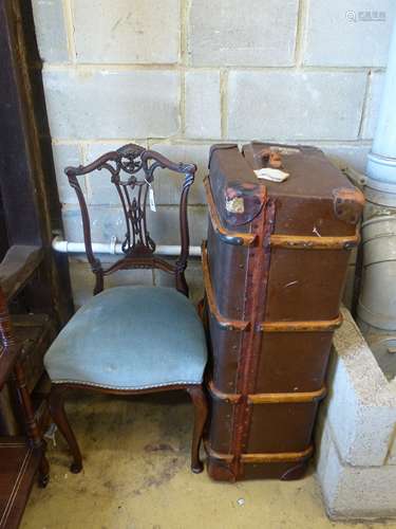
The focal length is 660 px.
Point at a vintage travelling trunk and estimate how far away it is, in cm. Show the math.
Pixel: (272, 302)
Opposite edges: (257, 476), (285, 146)
Size in pixels = sqrt((285 - 257)^2 + (476 - 146)^2) = 331 px
Real size: about 94.1 cm
Distance from the camera = focal length * real size / size in pixels = 660 * 94.1 / 331 = 187.6 cm
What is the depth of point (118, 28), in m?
2.13
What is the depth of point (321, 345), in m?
1.94
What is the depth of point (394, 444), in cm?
191.4
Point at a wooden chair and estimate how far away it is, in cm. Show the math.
Pixel: (133, 312)
Opposite edges: (79, 471), (139, 147)
Size in pixels = sqrt((139 - 79)^2 + (471 - 147)^2) = 330 px
Real size: about 102.7 cm
Distance from the camera = focal length * real size / size in pixels = 660 * 102.7 / 330 = 205.4 cm
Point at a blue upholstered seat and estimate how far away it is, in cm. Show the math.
Pixel: (131, 342)
Opposite edges: (46, 354), (203, 331)
Size in pixels = sqrt((203 - 46)^2 + (354 - 331)^2) = 159 px
Real size: about 48.7 cm
Distance from the camera = focal length * real size / size in pixels = 660 * 48.7 / 159 = 202.2 cm
